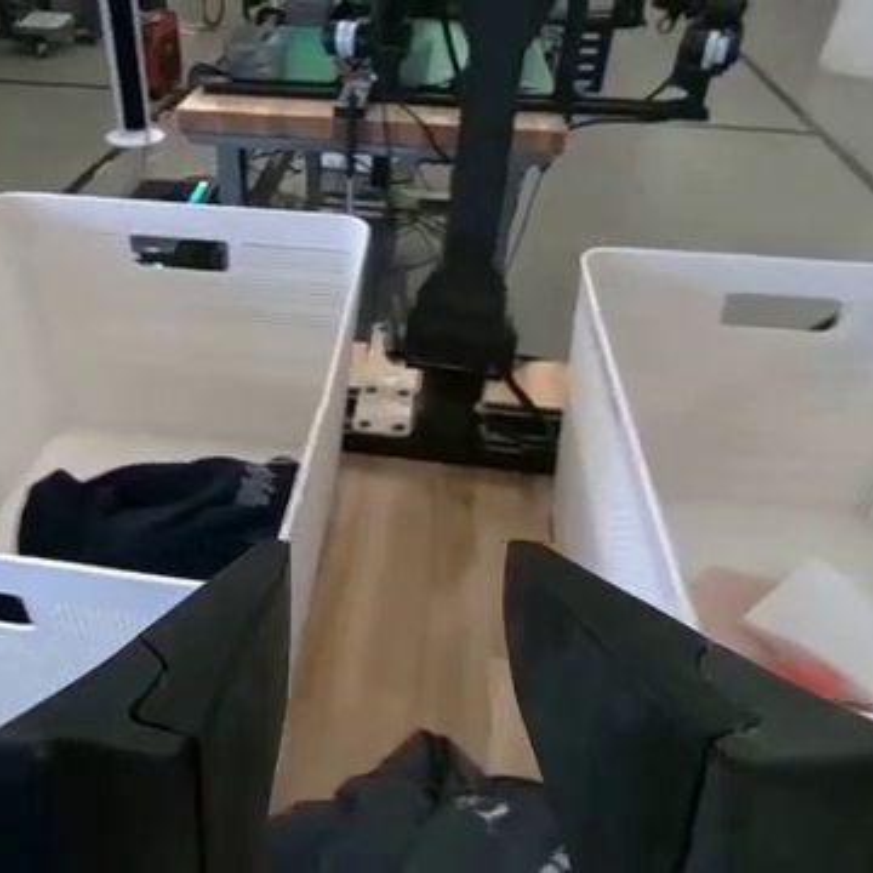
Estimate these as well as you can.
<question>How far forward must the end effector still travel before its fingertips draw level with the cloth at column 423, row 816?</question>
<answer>22.8 cm</answer>
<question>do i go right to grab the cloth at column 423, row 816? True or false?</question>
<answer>true</answer>
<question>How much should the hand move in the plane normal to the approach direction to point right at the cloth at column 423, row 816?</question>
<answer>right 3.6 cm; down 27.4 cm</answer>
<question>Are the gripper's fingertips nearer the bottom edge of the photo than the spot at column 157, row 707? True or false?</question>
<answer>false</answer>
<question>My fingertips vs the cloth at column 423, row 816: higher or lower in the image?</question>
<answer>higher</answer>
